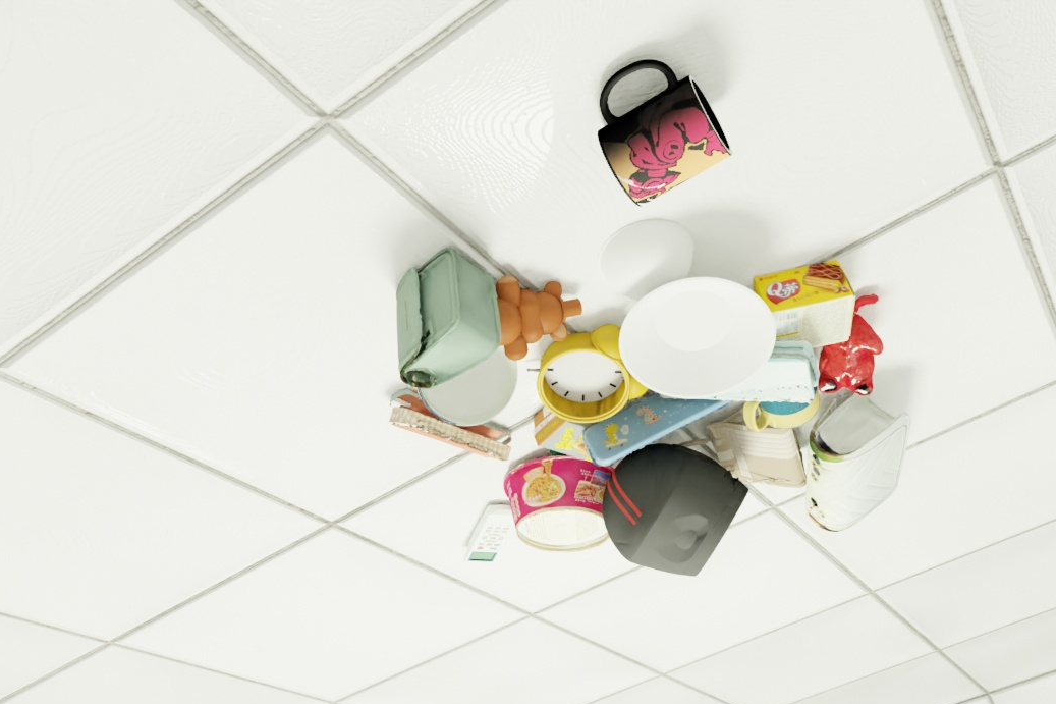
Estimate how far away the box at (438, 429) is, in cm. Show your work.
Endpoints: (390, 403), (510, 444)
True size ~ 16.3 cm
Size in pixels = sqrt((510 - 390)**2 + (444 - 403)**2) = 127 px
Focal length ~ 930 px
Depth = focal length * true size / size in pixels = 930 * 16.3 / 127 = 119.4 cm
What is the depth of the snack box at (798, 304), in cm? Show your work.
Endpoints: (754, 290), (853, 290)
True size ~ 11.7 cm
Size in pixels = 853 - 754 = 99 px
Depth = focal length * true size / size in pixels = 930 * 11.7 / 99 = 109.9 cm
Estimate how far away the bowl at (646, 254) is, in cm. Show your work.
Endpoints: (600, 259), (693, 259)
True size ~ 10.2 cm
Size in pixels = 693 - 600 = 93 px
Depth = focal length * true size / size in pixels = 930 * 10.2 / 93 = 102.0 cm
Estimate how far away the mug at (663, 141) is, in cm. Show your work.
Endpoints: (622, 68), (685, 181)
True size ~ 12.0 cm
Size in pixels = sqrt((685 - 622)**2 + (181 - 68)**2) = 129 px
Depth = focal length * true size / size in pixels = 930 * 12.0 / 129 = 86.5 cm
